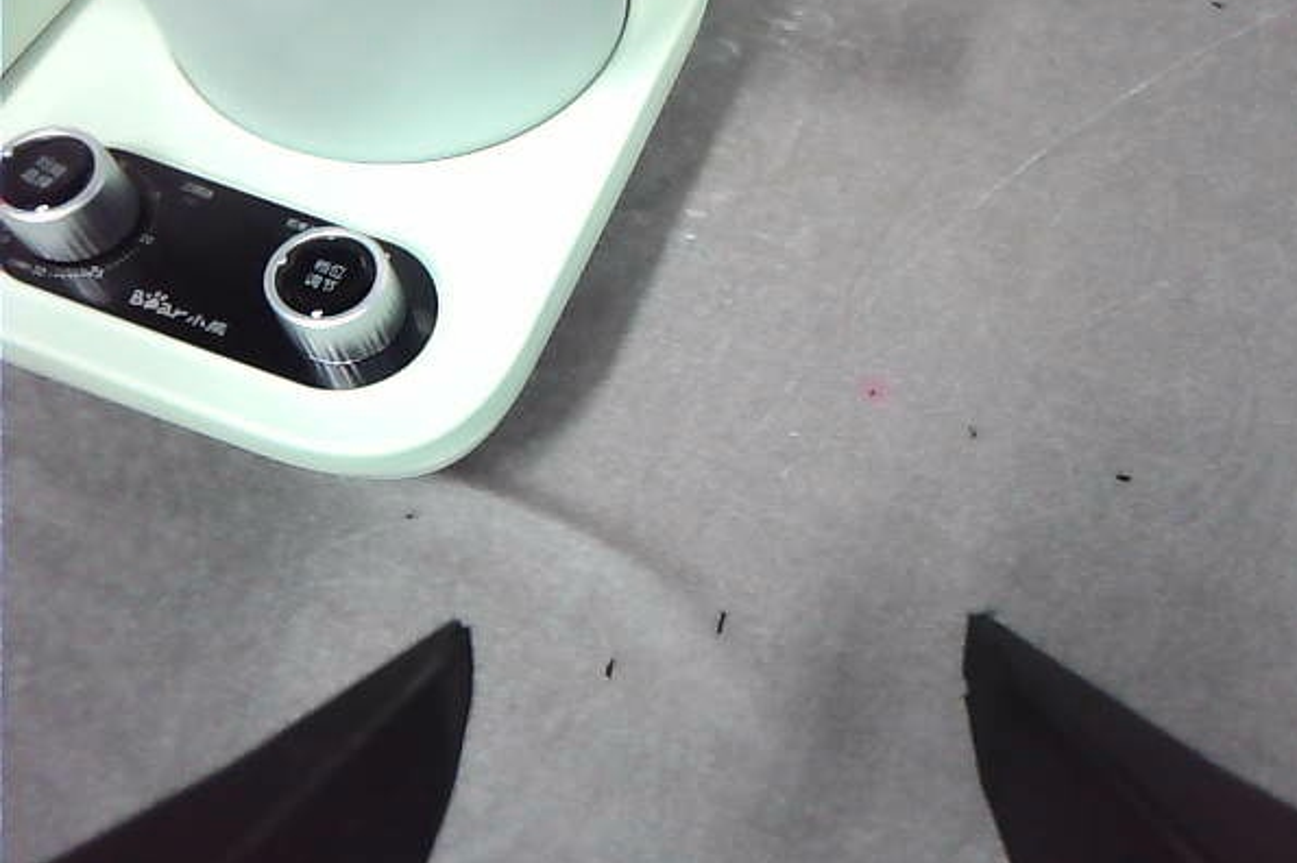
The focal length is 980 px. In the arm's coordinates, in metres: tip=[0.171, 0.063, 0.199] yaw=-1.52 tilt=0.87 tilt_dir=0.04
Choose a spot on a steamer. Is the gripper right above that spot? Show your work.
Steamer: at (373, 27)
Where the gripper would land: (706, 824)
Gap right in the picture ~ -0.090 m
Gap up in the picture ~ 0.180 m
Picture right, in the arm's axes = (cos(yaw), sin(yaw)) = (cos(-1.52), sin(-1.52)) = (0.051, -0.999)
Picture up, in the arm's axes = (-sin(yaw), cos(yaw)) = (0.999, 0.051)
Move = gap right * picture right + gap up * picture up = -0.090 * (0.051, -0.999) + 0.180 * (0.999, 0.051) = (0.175, 0.099) m
Goal = tip + move = (0.171, 0.063) + (0.175, 0.099) = (0.346, 0.162) m
Distance to move = sqrt(0.175**2 + 0.099**2) = 0.201 m
Lined up (within 0.02 m)? 0.201 >= 0.02, so no
